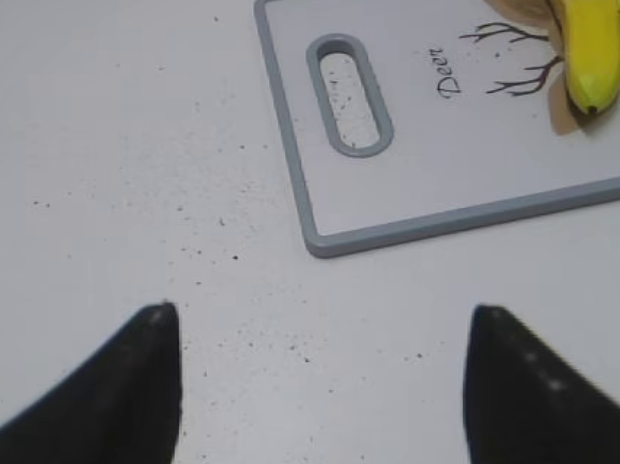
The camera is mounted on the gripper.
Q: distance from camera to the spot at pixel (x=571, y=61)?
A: 40.8 centimeters.
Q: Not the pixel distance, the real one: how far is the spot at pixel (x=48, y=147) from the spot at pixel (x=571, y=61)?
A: 31.9 centimeters.
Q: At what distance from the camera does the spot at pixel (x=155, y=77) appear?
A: 47.0 centimeters.
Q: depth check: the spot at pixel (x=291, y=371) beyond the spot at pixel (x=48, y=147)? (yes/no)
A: No.
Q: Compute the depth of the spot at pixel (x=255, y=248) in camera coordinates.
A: 39.3 centimeters.
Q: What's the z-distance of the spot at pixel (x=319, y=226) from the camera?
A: 39.2 centimeters.
